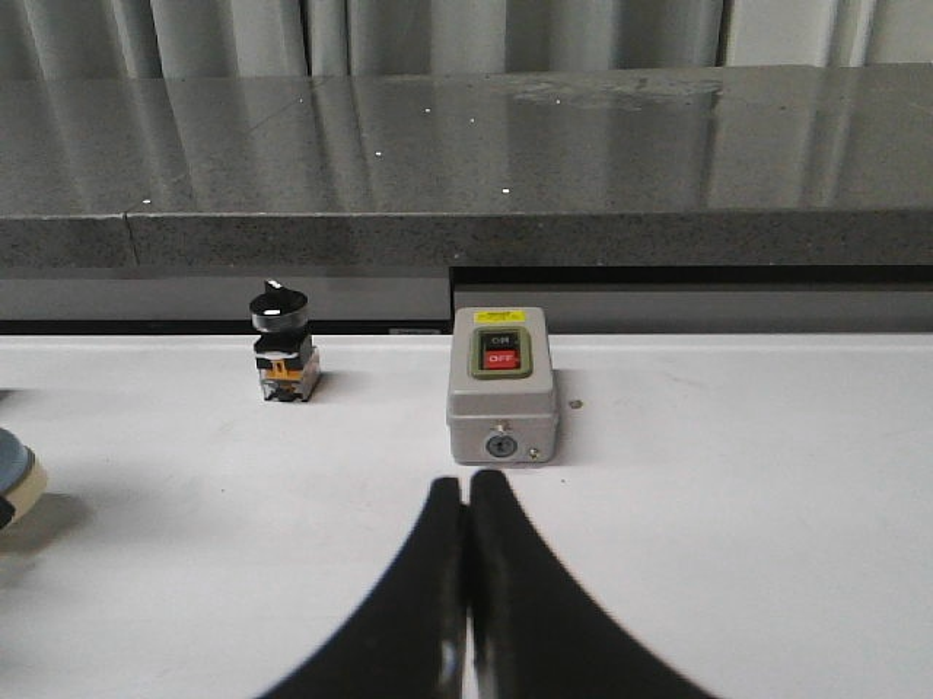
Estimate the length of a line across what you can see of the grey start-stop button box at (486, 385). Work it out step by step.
Physical size ≈ 5.5 cm
Edge pixels: (449, 385), (554, 385)
Size in pixels = 554 - 449 = 105 px
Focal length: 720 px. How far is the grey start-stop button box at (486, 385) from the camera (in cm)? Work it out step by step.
Distance from the camera = focal length × physical size / size in pixels = 720 × 5.5 / 105 = 37.7 cm
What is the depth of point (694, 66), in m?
1.016
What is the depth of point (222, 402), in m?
0.461
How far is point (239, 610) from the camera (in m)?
0.316
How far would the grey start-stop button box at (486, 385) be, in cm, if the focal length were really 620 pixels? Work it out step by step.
Distance from the camera = focal length × physical size / size in pixels = 620 × 5.5 / 105 = 32.5 cm
